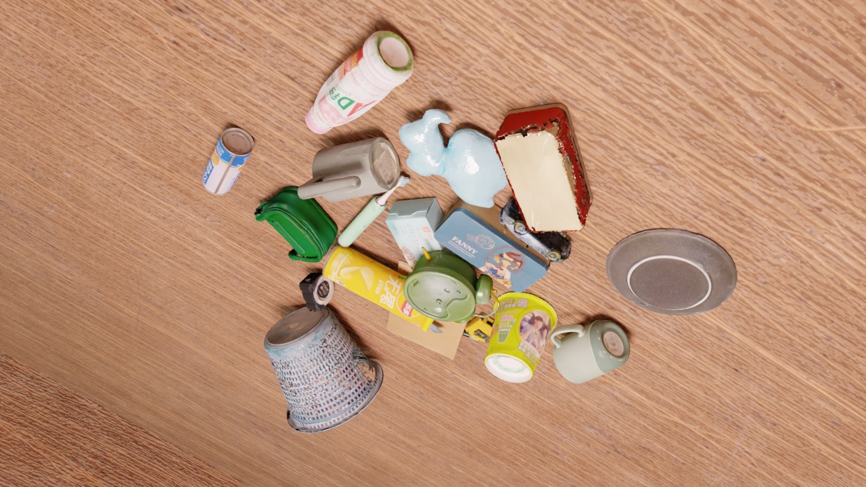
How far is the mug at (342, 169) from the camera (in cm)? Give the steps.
Opposite edges: (298, 188), (400, 167)
True size: about 15.1 cm
Size in pixels = sqrt((400 - 298)^2 + (188 - 167)^2) = 104 px
Focal length: about 620 px
Depth = focal length * true size / size in pixels = 620 * 15.1 / 104 = 90.0 cm
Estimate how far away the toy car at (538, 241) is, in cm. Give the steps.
Opposite edges: (501, 209), (570, 255)
True size: about 11.9 cm
Size in pixels = sqrt((570 - 501)^2 + (255 - 209)^2) = 83 px
Depth = focal length * true size / size in pixels = 620 * 11.9 / 83 = 88.9 cm
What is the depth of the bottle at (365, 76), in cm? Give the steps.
Opposite edges: (312, 131), (405, 41)
True size: about 17.2 cm
Size in pixels = sqrt((405 - 312)^2 + (131 - 41)^2) = 129 px
Depth = focal length * true size / size in pixels = 620 * 17.2 / 129 = 82.7 cm
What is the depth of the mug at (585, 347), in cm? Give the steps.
Opposite edges: (553, 351), (629, 351)
True size: about 12.7 cm
Size in pixels = 629 - 553 = 76 px
Depth = focal length * true size / size in pixels = 620 * 12.7 / 76 = 103.6 cm
